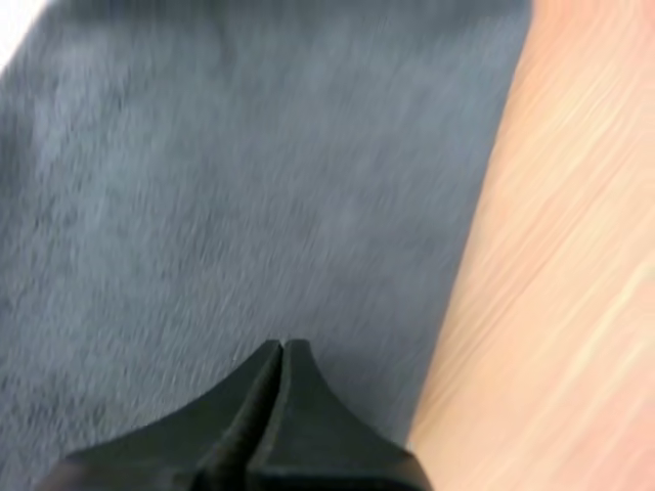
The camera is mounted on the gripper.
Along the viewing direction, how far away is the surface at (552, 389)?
~14.2 cm

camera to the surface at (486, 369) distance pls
~14.5 cm

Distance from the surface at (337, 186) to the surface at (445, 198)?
~4.4 cm

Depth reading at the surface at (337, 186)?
~15.3 cm

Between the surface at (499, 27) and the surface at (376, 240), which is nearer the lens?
the surface at (376, 240)

